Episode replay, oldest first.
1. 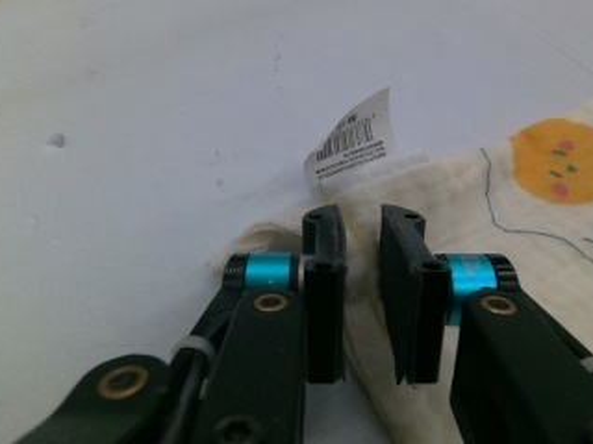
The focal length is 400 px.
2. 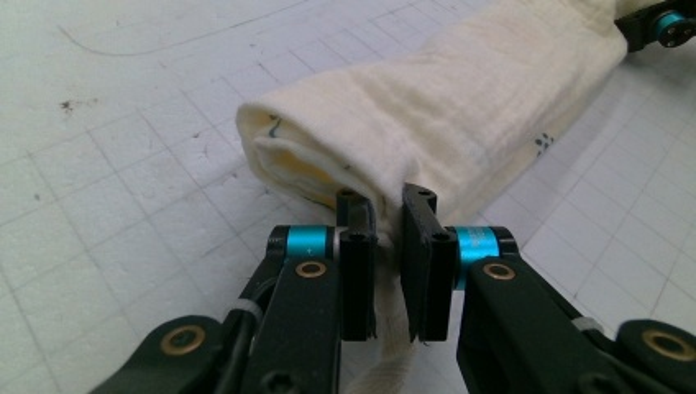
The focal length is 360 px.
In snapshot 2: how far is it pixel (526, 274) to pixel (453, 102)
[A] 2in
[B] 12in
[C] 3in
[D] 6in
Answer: C
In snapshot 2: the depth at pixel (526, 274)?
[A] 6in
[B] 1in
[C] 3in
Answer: C
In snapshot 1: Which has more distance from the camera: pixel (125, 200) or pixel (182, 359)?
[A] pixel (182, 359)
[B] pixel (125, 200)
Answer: B
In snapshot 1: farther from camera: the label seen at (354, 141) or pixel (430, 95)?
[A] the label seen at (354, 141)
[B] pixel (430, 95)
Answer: B
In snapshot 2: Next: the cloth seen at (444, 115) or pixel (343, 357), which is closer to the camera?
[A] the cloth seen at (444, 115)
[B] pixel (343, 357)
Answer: B
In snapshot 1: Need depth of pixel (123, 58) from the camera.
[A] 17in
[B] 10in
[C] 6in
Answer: C
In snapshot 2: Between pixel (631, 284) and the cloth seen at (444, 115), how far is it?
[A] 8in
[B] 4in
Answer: B
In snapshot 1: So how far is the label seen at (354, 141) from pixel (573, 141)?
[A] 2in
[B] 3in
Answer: B
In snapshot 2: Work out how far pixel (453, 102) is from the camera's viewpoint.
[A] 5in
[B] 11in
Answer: A
